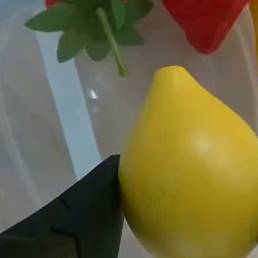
[request] Estimate depth: the spot at pixel (116,16).
[reply] 106 millimetres.
[request] Estimate depth: the yellow lemon seen at (193,189).
[reply] 79 millimetres.
[request] Estimate depth: the spot at pixel (219,210).
[reply] 78 millimetres.
